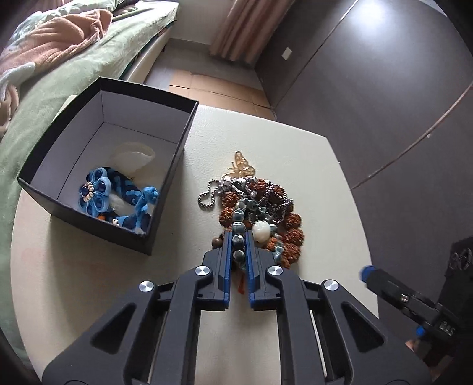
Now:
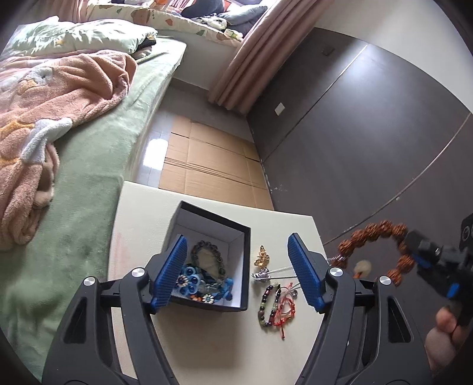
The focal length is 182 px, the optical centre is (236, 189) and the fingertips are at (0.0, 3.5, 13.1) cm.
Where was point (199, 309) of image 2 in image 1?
[101, 238]
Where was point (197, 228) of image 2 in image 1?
[134, 124]
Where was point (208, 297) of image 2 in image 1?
[119, 220]
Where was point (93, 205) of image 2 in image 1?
[35, 125]
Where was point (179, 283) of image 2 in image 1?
[84, 195]
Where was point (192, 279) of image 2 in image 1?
[98, 185]
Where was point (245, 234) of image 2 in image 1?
[190, 115]
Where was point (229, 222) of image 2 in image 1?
[165, 98]
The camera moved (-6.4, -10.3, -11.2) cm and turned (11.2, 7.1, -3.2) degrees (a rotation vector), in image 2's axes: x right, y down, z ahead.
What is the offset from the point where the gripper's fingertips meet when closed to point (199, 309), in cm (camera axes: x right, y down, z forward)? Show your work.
Same point in image 1: (101, 238)
Lens distortion: too large to triangulate
Depth by eye ≈ 20.0 cm
Right of the camera ≈ -4.9 cm
Down from the camera ≈ 15.9 cm
Offset = (right, down, depth) − fingertips = (-4.9, 15.9, 20.0) − (0.0, 3.5, 13.1) = (-4.9, 12.4, 6.9) cm
Between the fingers? no
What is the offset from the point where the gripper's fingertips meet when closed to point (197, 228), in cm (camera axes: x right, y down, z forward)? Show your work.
Same point in image 1: (134, 124)
Lens distortion: too large to triangulate
Depth by eye ≈ 26.1 cm
Right of the camera ≈ -5.8 cm
Down from the camera ≈ 5.7 cm
Offset = (right, down, depth) − fingertips = (-5.8, 5.7, 26.1) − (0.0, 3.5, 13.1) = (-5.8, 2.2, 13.0) cm
Between the fingers? no
